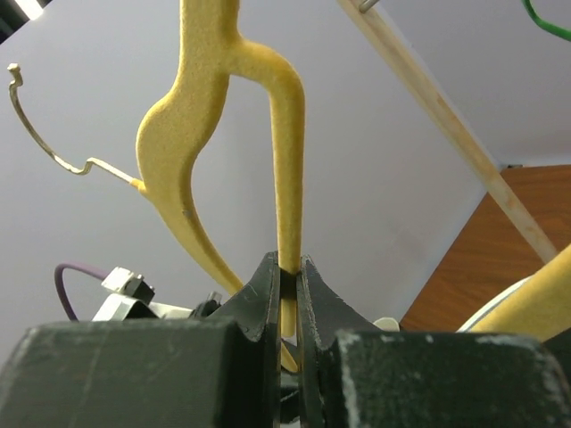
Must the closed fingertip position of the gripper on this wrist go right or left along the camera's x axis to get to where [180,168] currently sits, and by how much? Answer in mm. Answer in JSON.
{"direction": "left", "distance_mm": 36}

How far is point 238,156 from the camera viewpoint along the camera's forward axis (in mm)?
698

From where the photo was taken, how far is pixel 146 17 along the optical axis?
626mm

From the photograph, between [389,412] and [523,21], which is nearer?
[389,412]

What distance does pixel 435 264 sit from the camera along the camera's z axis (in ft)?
2.819

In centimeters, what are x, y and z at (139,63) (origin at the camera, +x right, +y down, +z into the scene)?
(-27.7, -28.2, 62.9)

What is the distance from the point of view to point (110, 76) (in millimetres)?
616

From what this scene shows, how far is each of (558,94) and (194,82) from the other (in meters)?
0.810

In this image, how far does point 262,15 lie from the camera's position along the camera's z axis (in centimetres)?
68.9

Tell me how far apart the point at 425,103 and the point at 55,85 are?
1.959ft

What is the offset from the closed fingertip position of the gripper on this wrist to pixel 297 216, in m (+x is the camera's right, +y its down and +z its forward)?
(0.003, -0.019, -0.041)

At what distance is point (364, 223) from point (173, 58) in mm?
518

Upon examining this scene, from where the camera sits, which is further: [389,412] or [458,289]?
[458,289]

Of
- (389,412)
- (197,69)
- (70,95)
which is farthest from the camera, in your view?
(70,95)

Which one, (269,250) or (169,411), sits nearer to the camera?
(169,411)

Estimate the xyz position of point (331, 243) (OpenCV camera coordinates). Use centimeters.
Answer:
(8.6, 5.4, 78.1)

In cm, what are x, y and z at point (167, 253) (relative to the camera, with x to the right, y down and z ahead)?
(-23.9, 6.5, 66.9)

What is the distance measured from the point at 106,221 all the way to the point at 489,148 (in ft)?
2.989

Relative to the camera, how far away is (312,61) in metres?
0.730

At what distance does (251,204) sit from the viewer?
713mm

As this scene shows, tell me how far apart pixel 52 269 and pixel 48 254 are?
27 millimetres

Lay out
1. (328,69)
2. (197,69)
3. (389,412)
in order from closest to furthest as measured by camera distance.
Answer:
(389,412)
(197,69)
(328,69)

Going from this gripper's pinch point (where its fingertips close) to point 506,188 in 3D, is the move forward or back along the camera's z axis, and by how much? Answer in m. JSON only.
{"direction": "forward", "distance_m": 0.340}

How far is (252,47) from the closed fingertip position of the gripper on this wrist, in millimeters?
89

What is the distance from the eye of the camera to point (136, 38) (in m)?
0.624

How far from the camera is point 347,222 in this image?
0.790 m

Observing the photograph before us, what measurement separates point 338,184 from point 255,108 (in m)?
0.239
